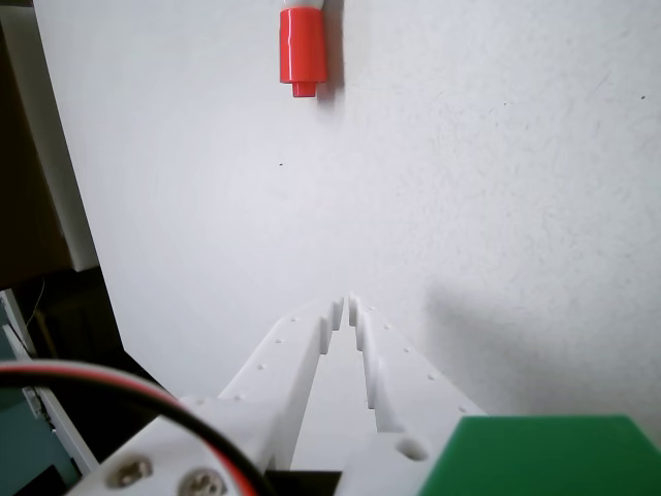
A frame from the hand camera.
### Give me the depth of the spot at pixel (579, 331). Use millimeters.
~105 millimeters

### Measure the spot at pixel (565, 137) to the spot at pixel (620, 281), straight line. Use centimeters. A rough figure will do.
~4 centimeters

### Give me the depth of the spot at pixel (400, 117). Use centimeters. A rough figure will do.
~12 centimeters

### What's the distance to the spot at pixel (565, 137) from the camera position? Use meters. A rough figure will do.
~0.09 meters

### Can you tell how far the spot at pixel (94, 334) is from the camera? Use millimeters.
~2682 millimeters

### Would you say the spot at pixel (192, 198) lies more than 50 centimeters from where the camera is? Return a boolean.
false

